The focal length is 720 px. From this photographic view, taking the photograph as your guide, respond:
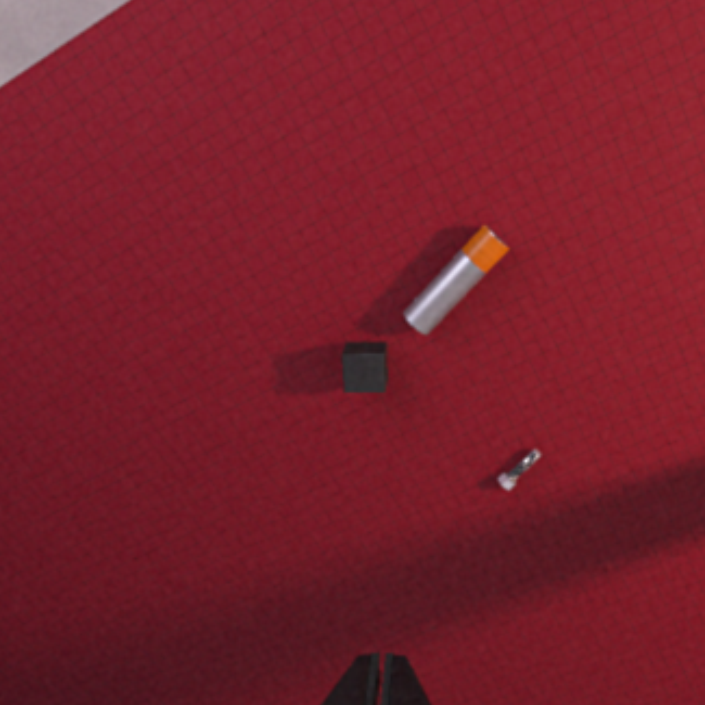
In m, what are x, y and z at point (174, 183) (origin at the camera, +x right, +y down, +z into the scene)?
(-0.093, -0.088, 0.402)

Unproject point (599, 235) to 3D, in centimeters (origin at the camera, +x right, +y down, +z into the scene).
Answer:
(13.4, -6.3, 38.1)

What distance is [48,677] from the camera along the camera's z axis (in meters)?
0.537

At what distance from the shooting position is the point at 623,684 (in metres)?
0.480

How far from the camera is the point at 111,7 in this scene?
967 mm

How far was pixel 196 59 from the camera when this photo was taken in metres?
0.380

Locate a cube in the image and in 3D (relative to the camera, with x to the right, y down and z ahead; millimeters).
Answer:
(365, 367), at (8, 9, 398)

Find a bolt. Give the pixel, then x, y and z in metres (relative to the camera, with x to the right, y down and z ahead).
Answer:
(519, 469), at (0.103, 0.072, 0.425)

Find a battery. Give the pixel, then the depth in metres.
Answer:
[456,280], 0.381 metres

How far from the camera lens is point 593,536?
44.3cm

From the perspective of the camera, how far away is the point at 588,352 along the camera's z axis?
403mm

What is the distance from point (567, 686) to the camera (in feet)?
1.595

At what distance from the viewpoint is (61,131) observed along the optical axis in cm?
40.1
